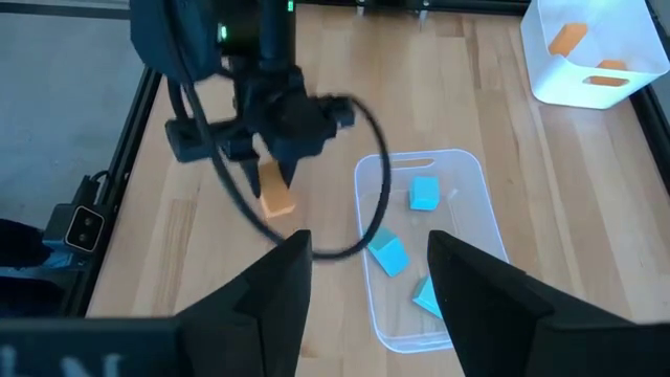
What is the true 3D distance from the orange block at <277, 203> to the white plastic tub at <410, 330>, in inches? -> 8.0 inches
is the orange block at <277, 203> over 0.5 inches wide -> yes
How long is the orange block at <277, 203> in reality, in inches? -> 2.4 inches
What's the depth to the white plastic tub at <410, 330>, in inches? -> 14.7 inches
